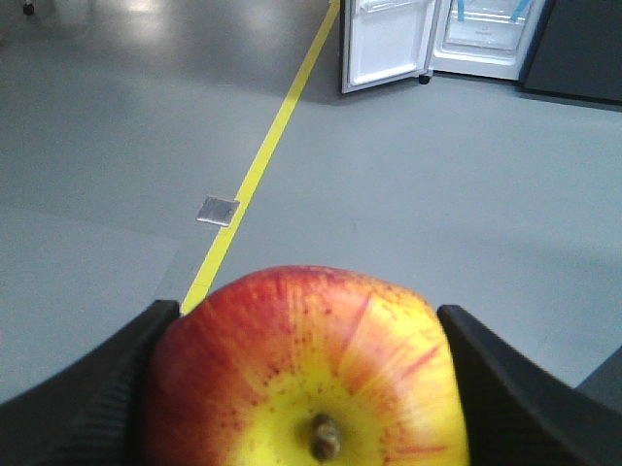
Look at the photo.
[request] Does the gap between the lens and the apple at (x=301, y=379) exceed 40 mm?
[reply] Yep
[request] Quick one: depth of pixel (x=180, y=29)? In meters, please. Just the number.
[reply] 2.402
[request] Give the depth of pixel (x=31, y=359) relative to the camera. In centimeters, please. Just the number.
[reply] 130.5
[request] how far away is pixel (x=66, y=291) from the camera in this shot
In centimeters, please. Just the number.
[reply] 144.0
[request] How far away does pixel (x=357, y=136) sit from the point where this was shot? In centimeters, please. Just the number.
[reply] 183.7
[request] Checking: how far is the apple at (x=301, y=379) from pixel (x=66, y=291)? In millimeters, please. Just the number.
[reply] 1541
